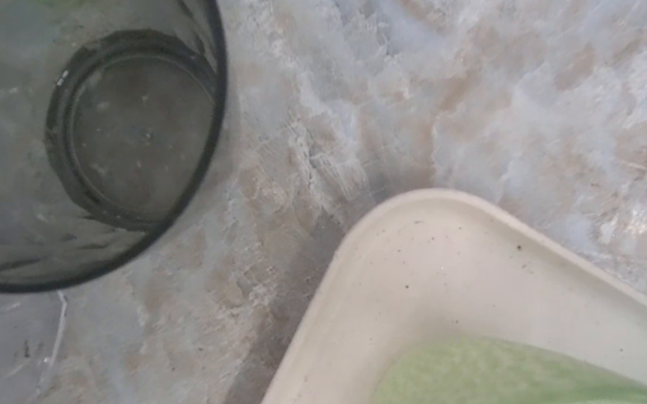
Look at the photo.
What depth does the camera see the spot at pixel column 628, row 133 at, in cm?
The camera is 18.1 cm from the spot at pixel column 628, row 133.
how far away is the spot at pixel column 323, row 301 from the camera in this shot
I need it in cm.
Close to 16.8 cm.
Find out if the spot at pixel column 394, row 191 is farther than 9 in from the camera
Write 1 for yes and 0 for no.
0
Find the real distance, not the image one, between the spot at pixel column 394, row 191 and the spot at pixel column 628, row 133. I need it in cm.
Roughly 8.1 cm.
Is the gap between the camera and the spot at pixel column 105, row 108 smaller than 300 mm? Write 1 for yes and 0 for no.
1
